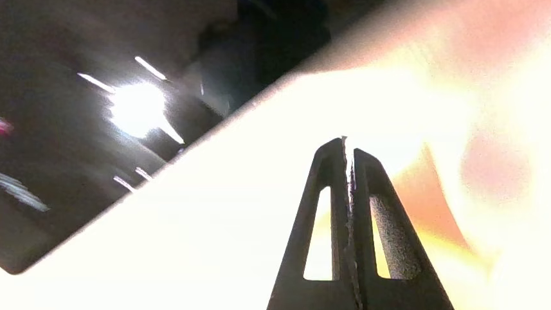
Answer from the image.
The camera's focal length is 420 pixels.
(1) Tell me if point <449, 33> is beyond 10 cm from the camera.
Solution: Yes.
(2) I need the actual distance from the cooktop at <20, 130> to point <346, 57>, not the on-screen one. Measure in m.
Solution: 0.154
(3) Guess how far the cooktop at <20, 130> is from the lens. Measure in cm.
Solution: 20.0
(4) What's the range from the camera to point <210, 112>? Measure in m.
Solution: 0.204
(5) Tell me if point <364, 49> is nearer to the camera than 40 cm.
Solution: Yes.
